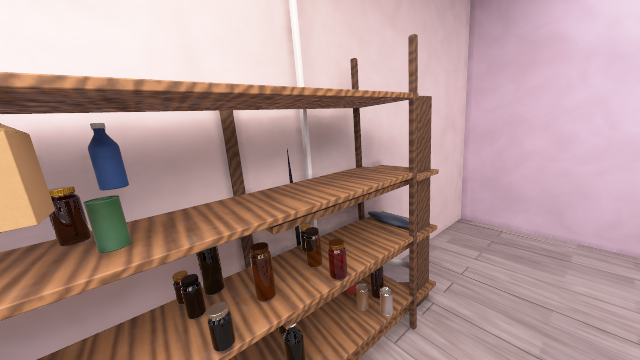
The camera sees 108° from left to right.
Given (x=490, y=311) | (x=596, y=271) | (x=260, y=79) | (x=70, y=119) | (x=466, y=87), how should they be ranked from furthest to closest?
(x=466, y=87)
(x=596, y=271)
(x=490, y=311)
(x=260, y=79)
(x=70, y=119)

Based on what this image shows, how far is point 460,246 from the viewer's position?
7.948 ft

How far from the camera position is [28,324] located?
2.645 feet

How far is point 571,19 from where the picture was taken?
204.3 centimetres

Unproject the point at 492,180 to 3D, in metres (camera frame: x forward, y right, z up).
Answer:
(2.739, 2.023, -0.006)

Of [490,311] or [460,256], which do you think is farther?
[460,256]

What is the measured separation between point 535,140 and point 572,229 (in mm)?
937

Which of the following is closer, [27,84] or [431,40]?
[27,84]

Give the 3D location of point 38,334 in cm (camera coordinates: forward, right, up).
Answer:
(82.4, -99.3, -54.5)

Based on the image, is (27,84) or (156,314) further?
(156,314)

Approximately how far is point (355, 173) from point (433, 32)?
5.788ft

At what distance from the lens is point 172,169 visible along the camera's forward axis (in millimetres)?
1017

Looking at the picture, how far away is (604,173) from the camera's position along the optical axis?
6.783ft

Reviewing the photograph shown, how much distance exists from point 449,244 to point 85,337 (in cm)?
277.4

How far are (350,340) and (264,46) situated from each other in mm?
1567

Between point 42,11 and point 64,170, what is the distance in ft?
1.68

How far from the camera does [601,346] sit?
1.29m

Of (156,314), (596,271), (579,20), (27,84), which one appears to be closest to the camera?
(27,84)

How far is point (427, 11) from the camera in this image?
6.827 ft

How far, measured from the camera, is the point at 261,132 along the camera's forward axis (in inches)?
49.18

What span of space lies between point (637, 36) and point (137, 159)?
3.46 metres

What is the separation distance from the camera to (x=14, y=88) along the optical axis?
421mm

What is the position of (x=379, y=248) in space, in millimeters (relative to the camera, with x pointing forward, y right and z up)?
(1265, 322, -371)
